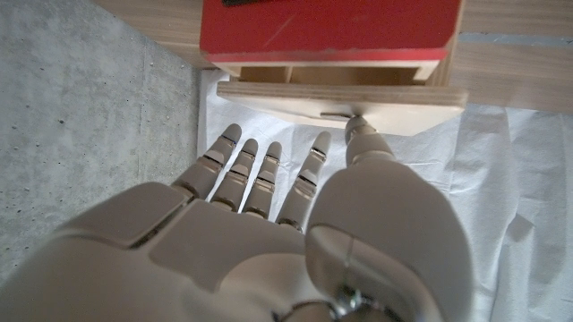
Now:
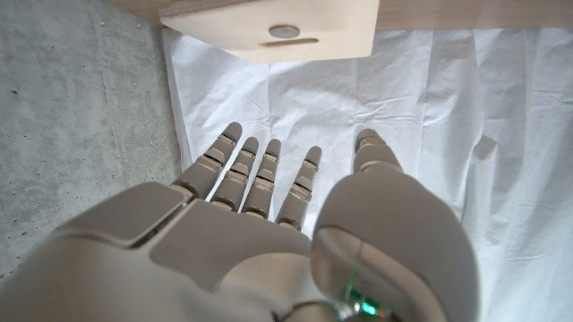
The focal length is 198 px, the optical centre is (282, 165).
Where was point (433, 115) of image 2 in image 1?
[461, 185]
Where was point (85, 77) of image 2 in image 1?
[126, 110]
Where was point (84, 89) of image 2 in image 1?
[123, 121]
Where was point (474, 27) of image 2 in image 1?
[506, 105]
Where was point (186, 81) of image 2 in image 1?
[216, 120]
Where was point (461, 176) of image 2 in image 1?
[492, 256]
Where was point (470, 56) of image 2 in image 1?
[503, 132]
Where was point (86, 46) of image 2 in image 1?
[133, 83]
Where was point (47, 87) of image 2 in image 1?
[91, 118]
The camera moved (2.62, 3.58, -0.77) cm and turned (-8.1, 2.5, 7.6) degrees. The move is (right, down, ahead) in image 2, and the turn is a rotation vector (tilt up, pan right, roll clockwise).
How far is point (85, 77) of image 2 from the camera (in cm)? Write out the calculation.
In image 1: (126, 110)
Lens distortion: small, but non-square pixels can throw off triangulation
Estimated depth ≈ 32.7 cm
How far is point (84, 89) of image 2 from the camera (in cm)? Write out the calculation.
In image 1: (123, 121)
Lens distortion: small, but non-square pixels can throw off triangulation
Estimated depth ≈ 32.6 cm
